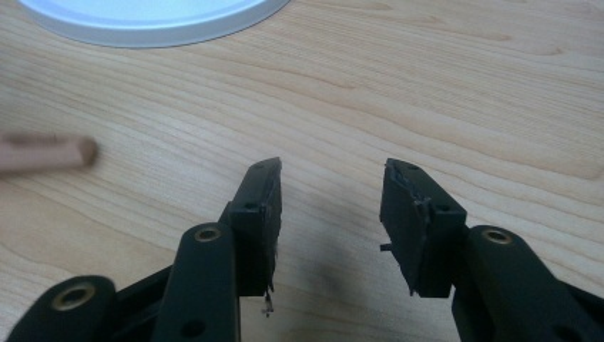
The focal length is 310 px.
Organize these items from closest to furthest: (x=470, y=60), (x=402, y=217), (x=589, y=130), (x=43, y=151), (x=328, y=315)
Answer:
(x=402, y=217), (x=328, y=315), (x=43, y=151), (x=589, y=130), (x=470, y=60)

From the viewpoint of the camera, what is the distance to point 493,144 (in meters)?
0.159

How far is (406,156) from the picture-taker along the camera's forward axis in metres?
0.152

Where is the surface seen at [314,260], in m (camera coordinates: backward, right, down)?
(-0.122, 0.005, 0.035)

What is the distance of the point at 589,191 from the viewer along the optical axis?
0.480 feet

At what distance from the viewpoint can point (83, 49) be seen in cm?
18.3

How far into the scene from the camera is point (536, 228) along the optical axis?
134 millimetres

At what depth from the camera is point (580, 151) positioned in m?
0.160

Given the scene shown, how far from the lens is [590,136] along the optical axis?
0.166 metres

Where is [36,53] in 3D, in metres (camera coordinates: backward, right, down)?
(-0.179, -0.154, -0.068)

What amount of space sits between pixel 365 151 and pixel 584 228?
101 millimetres

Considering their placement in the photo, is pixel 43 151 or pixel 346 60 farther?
pixel 346 60

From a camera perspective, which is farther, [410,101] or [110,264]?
[410,101]

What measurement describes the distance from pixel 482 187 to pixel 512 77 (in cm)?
9.1

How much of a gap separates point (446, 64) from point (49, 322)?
215mm

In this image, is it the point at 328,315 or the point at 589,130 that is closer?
the point at 328,315

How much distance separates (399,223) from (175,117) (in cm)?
12.3

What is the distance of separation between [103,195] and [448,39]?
0.732 ft

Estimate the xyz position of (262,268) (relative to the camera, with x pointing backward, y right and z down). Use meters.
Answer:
(-0.076, -0.010, 0.024)

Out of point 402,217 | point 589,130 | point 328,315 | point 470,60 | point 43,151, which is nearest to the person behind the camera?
point 402,217

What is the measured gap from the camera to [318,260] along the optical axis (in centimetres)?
12.2

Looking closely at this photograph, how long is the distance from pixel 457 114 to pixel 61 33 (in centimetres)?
23.8

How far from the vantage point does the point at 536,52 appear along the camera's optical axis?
206 mm
